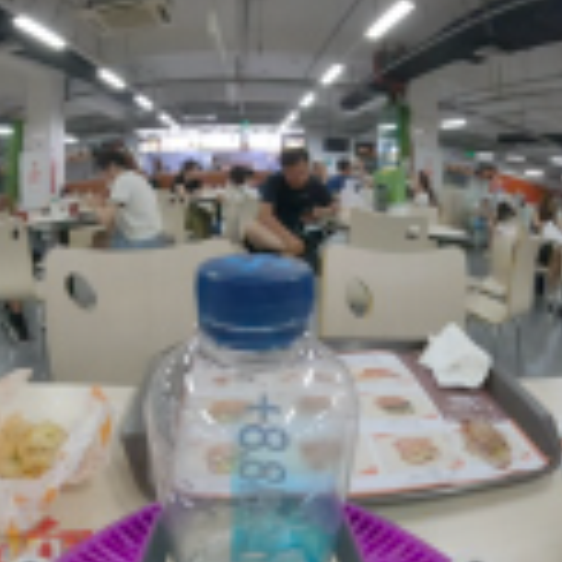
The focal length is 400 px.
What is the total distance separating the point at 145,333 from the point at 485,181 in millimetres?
8103

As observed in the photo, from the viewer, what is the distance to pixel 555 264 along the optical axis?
12.381 ft

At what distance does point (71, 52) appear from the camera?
387.3 centimetres

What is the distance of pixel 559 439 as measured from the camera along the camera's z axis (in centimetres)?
31.1

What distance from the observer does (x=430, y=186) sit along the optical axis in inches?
191.30

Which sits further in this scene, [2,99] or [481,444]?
[2,99]

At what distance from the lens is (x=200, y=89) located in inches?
275.80

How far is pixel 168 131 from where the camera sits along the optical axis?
25.253 ft

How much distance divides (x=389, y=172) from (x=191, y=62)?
5.24 m

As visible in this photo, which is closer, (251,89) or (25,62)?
(25,62)

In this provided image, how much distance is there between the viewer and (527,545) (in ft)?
0.69

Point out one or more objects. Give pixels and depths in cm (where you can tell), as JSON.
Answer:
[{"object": "clear plastic water bottle", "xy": [251, 453]}, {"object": "dark tray", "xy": [462, 439], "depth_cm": 34.0}]

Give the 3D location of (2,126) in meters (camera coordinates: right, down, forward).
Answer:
(-4.654, -2.975, 5.320)

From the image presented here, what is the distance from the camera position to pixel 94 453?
27.3 cm

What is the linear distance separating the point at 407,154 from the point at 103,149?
18.225 ft

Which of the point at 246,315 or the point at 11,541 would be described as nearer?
the point at 246,315

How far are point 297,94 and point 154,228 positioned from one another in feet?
19.77

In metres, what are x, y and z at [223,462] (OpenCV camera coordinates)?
(-0.013, 0.041, 0.084)
